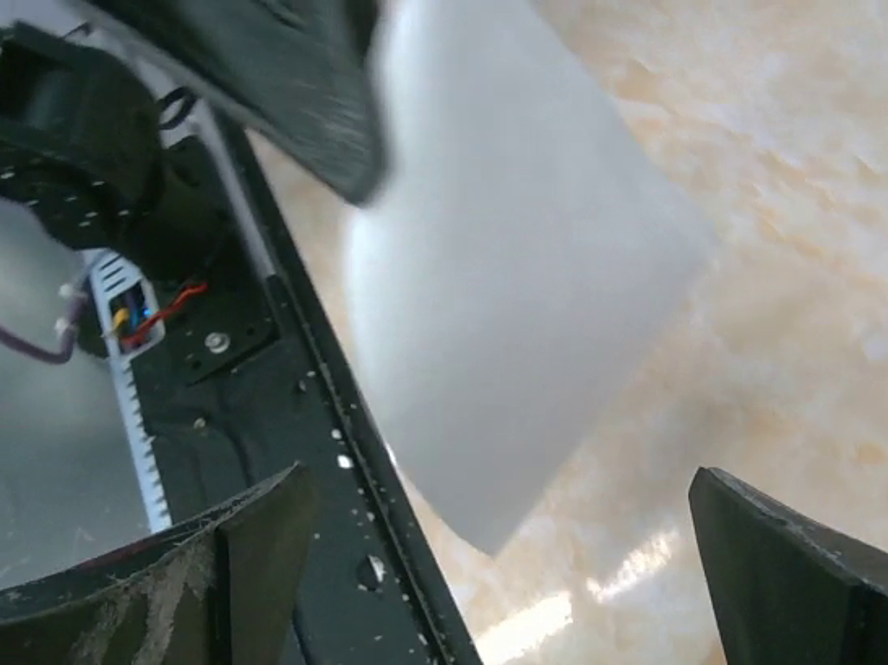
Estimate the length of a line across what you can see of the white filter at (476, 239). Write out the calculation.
True size ≈ 9.0 cm
Edge pixels: (365, 389), (593, 83)
Size in pixels = √((593 - 365)² + (389 - 83)²) = 382 px
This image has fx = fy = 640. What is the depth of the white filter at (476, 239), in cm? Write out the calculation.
Distance from the camera = focal length · true size / size in pixels = 640 · 9.0 / 382 = 15.1 cm
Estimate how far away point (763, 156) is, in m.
0.358
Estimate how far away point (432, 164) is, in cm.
13.6
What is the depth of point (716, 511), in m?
0.133
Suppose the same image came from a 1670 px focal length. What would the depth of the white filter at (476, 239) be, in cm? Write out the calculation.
Distance from the camera = focal length · true size / size in pixels = 1670 · 9.0 / 382 = 39.3 cm
